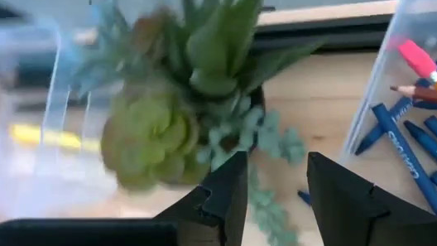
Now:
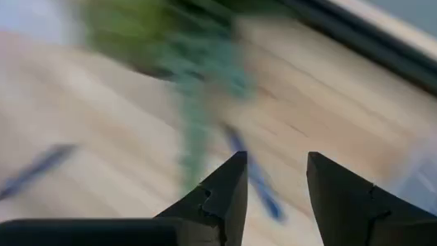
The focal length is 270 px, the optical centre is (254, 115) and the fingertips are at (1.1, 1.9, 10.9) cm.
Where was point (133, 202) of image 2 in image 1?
out of view
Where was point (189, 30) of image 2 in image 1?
[215, 123]
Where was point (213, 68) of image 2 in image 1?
[257, 143]
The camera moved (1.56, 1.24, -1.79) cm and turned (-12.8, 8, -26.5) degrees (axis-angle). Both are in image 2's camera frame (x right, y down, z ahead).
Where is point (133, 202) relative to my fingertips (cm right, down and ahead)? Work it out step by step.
Same point in image 1: out of view, so can't triangulate
Depth by eye ≈ 22.8 cm
Right of the camera = (x − centre x) × depth ÷ focal length = (133 − 254) × 22.8 ÷ 270 = -10.2 cm
Down from the camera = (y − centre y) × depth ÷ focal length = (202 − 115) × 22.8 ÷ 270 = 7.3 cm
Offset = (right, down, depth) − fingertips = (-10.2, 7.3, 22.8) − (1.1, 1.9, 10.9) = (-11.3, 5.4, 11.9) cm
Would the fingertips close on that exact spot? no
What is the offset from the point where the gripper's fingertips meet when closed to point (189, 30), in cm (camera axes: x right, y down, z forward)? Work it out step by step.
Same point in image 1: (215, 123)
Lens distortion: small
Without the rotation = (215, 123) rotated by (12.8, -8, 26.5) degrees = (190, 35)
Disparity in y = 35 − 30 = 5 px, too small to triangulate
Depth by eye ≈ 15.8 cm
Right of the camera = (x − centre x) × depth ÷ focal length = (189 − 254) × 15.8 ÷ 270 = -3.8 cm
Down from the camera = (y − centre y) × depth ÷ focal length = (30 − 115) × 15.8 ÷ 270 = -5.0 cm
Offset = (right, down, depth) − fingertips = (-3.8, -5.0, 15.8) − (1.1, 1.9, 10.9) = (-4.9, -6.9, 4.9) cm
Would the fingertips close on that exact spot? no
